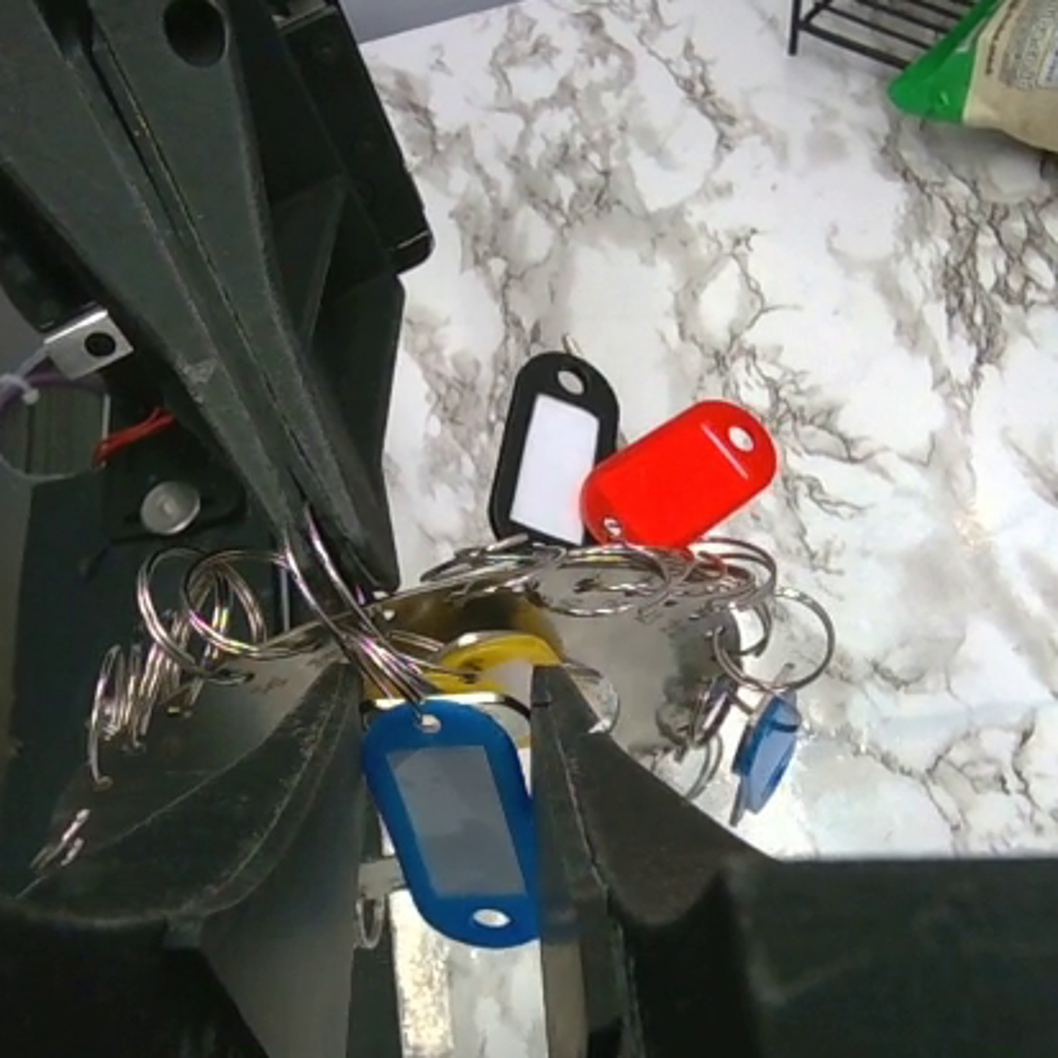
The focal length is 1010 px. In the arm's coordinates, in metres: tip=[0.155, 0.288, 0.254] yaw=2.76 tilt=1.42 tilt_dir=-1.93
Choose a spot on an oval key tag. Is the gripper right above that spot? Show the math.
Oval key tag: at (441, 767)
Spot straight below the gripper: (449, 689)
Error right in the image ≈ 0.000 m
Error up in the image ≈ -0.014 m
Image right, in the arm's axes = (cos(yaw), sin(yaw)) = (cos(2.76), sin(2.76)) = (-0.928, 0.372)
Image up, in the arm's axes = (-sin(yaw), cos(yaw)) = (-0.372, -0.928)
Move = error right · image right + error up · image up = 0.000 · (-0.928, 0.372) + (-0.014) · (-0.372, -0.928) = (0.005, 0.013) m
New position = tip + move = (0.155, 0.288) + (0.005, 0.013) = (0.160, 0.301) m
Distance to move = √(0.005² + 0.013²) = 0.014 m
Lined up (within 0.02 m)? 0.014 < 0.02, so yes
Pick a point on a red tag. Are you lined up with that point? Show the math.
Red tag: at (703, 462)
Spot straight below the gripper: (449, 689)
Error right in the image ≈ 0.043 m
Error up in the image ≈ 0.053 m
Image right, in the arm's axes = (cos(yaw), sin(yaw)) = (cos(2.76), sin(2.76)) = (-0.928, 0.372)
Image up, in the arm's axes = (-sin(yaw), cos(yaw)) = (-0.372, -0.928)
Move = error right · image right + error up · image up = 0.043 · (-0.928, 0.372) + 0.053 · (-0.372, -0.928) = (-0.060, -0.033) m
New position = tip + move = (0.155, 0.288) + (-0.060, -0.033) = (0.095, 0.255) m
Distance to move = √((-0.060)² + (-0.033)²) = 0.068 m
Lined up (within 0.02 m)? 0.068 ≥ 0.02, so no
